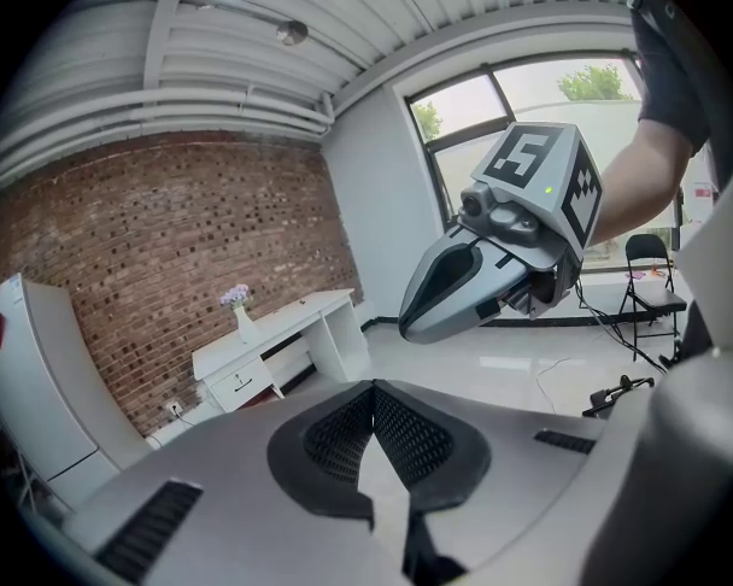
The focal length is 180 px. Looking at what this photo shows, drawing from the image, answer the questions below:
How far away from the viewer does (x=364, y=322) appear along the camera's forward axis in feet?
8.04

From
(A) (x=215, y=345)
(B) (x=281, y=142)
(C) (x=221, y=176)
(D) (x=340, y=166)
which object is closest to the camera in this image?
(A) (x=215, y=345)

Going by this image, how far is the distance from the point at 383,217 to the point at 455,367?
5.476 ft

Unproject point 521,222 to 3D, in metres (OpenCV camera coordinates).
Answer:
(0.110, -0.050, 0.100)

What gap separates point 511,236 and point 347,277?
2255mm

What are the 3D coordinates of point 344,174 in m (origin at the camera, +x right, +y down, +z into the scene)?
(-0.289, -1.477, 2.021)

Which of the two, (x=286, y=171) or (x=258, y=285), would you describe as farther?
(x=286, y=171)

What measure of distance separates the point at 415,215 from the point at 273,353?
6.210 ft

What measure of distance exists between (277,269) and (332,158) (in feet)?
5.29

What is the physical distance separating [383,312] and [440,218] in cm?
138.1

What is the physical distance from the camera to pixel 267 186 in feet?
5.04

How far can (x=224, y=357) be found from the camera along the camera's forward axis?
0.84m

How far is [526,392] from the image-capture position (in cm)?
86.6

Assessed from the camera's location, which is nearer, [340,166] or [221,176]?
[221,176]

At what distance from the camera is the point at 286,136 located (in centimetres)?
164.0

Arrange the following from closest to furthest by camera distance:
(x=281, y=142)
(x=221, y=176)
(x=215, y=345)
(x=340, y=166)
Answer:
(x=215, y=345) < (x=221, y=176) < (x=281, y=142) < (x=340, y=166)

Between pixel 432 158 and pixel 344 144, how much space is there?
3.553ft

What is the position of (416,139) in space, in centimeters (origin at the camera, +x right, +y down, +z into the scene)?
(50.0, -158.1, 149.0)

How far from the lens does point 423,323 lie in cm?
13.7

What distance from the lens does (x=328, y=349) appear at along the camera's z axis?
1.47 m

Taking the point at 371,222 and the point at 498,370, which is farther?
the point at 371,222

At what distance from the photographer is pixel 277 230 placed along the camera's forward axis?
164.1 centimetres

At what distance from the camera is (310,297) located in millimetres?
1753
